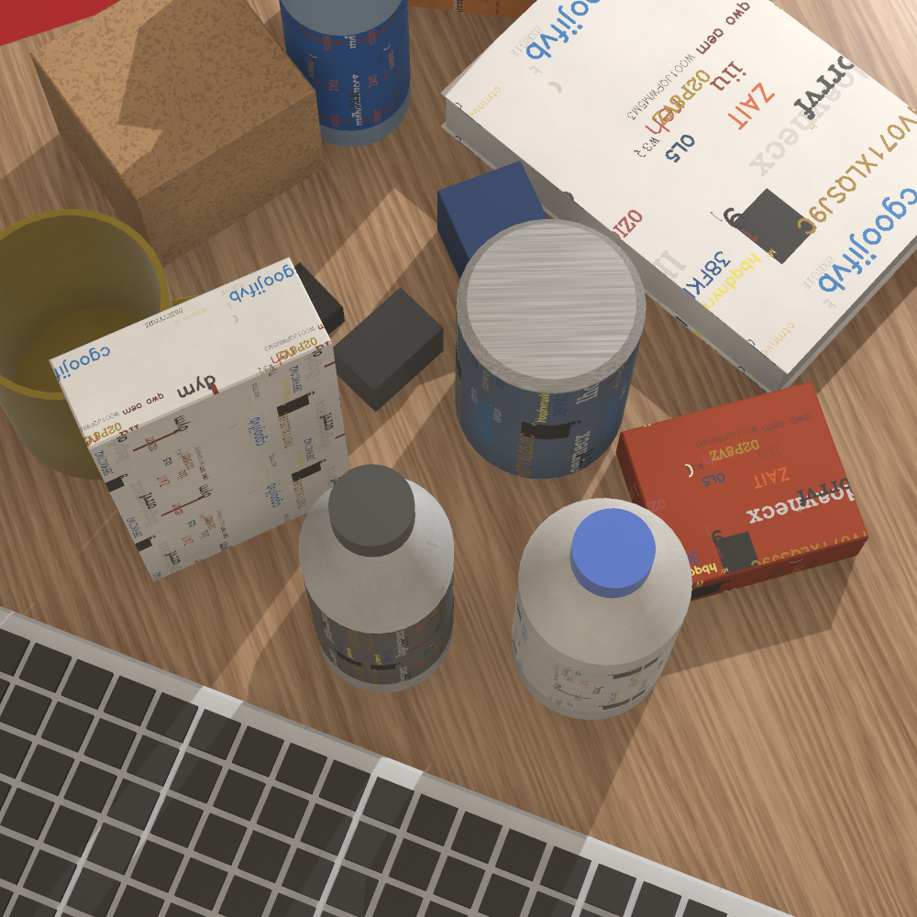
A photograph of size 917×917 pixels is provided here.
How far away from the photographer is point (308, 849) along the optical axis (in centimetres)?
80.8

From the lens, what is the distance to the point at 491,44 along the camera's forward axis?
913 mm

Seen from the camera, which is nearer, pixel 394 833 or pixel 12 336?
pixel 394 833

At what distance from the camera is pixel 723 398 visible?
0.889m

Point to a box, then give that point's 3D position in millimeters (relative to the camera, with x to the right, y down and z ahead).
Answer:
(746, 488), at (121, 12, 846)

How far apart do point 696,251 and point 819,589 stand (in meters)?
0.155

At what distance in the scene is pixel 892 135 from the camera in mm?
898

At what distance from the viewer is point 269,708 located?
0.842 m

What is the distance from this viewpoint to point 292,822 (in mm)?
809

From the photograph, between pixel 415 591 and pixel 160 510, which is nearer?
pixel 415 591

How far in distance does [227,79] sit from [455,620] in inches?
9.82

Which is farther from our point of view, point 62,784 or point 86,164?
point 86,164

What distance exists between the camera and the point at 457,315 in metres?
0.788

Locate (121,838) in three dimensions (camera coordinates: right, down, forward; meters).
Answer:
(-0.134, 0.152, 0.806)

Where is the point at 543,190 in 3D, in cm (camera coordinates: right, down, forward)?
(3.8, -12.0, 90.6)

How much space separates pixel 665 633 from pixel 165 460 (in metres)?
0.196

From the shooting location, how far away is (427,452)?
0.880 metres

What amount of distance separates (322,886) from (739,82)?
15.64 inches
